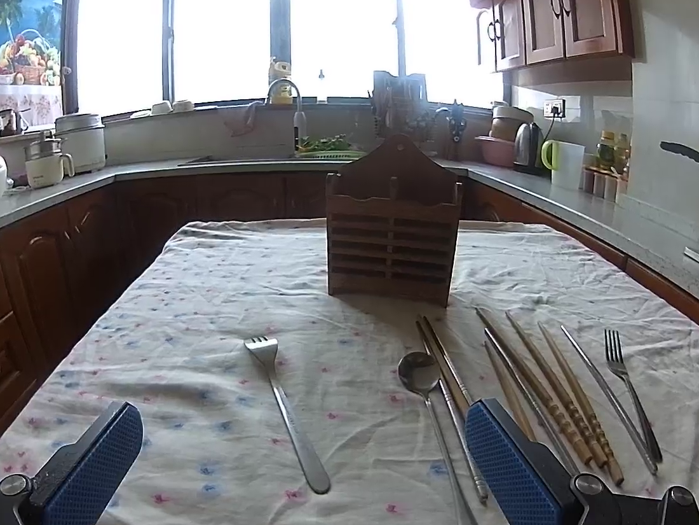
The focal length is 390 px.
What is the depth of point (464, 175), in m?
1.364
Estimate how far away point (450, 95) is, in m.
1.891
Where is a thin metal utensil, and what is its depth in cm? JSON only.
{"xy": [262, 347], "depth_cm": 33.1}
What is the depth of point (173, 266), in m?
0.544
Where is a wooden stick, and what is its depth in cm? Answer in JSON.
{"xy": [614, 470], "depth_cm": 17.8}
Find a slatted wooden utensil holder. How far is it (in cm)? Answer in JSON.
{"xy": [392, 203], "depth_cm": 39.5}
